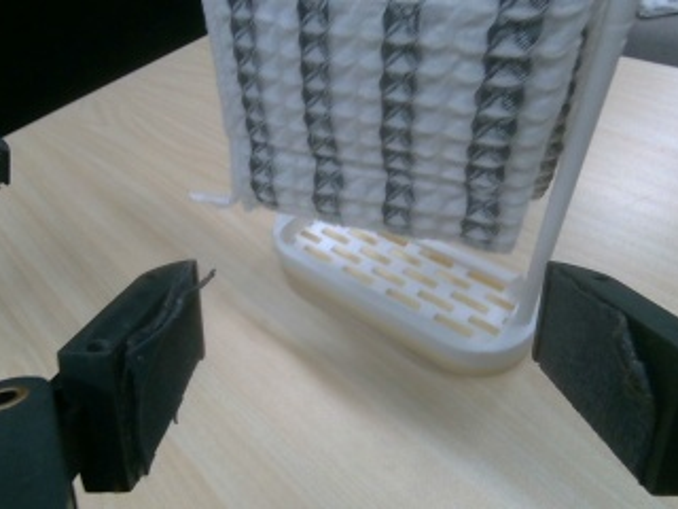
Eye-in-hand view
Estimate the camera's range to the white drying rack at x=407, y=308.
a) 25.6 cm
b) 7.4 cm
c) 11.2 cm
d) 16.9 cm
a
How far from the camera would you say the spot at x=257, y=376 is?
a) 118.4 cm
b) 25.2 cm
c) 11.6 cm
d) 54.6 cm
b
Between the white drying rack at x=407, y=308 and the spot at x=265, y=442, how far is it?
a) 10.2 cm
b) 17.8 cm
a
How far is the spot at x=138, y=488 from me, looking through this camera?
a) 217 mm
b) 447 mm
a
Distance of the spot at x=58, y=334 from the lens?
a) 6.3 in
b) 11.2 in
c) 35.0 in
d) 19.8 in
b
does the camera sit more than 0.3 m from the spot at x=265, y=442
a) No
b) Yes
a
